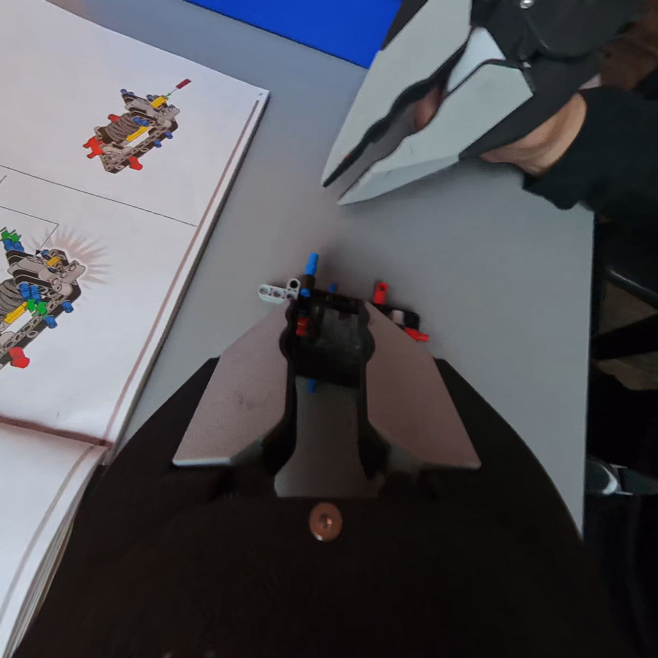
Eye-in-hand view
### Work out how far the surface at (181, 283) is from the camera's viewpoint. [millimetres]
163 mm

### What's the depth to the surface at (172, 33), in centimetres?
21.7 cm

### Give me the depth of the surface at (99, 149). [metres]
0.176 m

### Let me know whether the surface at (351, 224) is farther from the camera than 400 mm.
Nope

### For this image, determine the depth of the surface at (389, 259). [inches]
7.9 in

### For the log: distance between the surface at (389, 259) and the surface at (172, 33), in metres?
0.247 m

